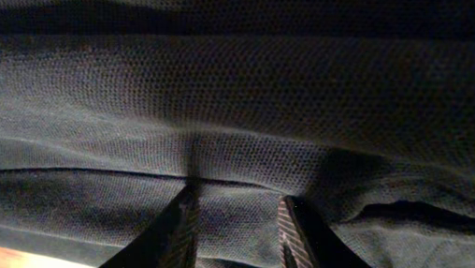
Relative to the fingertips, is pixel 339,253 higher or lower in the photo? Pixel 339,253 is lower in the photo.
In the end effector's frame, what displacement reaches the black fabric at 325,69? Seen from the gripper's frame, the fingertips reach the black fabric at 325,69 by moving 0.7 inches right, 2.0 inches up and 0.5 inches back.
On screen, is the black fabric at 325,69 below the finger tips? No.
